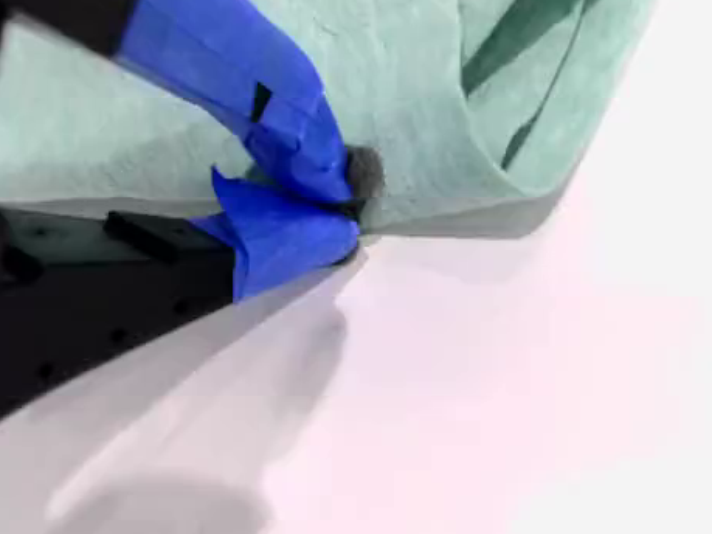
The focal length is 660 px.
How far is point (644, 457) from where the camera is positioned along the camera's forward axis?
0.390ft

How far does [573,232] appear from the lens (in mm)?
138

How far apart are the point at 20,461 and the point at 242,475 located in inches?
2.12

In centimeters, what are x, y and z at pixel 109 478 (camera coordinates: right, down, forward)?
(-5.1, 4.9, 15.3)

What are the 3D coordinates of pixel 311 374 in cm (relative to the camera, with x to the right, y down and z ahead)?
(-0.9, 2.5, 14.6)

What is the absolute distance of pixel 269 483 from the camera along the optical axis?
0.461ft

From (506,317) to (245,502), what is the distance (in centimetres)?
6.6

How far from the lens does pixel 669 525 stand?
0.114 meters

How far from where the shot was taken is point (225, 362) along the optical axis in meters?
0.154

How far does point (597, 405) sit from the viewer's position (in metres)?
0.124

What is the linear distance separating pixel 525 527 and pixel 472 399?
26mm

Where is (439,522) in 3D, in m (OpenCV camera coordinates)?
(0.016, 0.052, 0.127)

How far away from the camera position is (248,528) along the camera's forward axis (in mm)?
138

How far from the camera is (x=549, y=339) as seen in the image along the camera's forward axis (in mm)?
132

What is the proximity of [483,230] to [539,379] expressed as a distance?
3.7 centimetres

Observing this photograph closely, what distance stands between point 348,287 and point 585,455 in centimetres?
6.2

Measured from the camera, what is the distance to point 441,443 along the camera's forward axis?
132mm

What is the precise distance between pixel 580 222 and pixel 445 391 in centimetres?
4.8
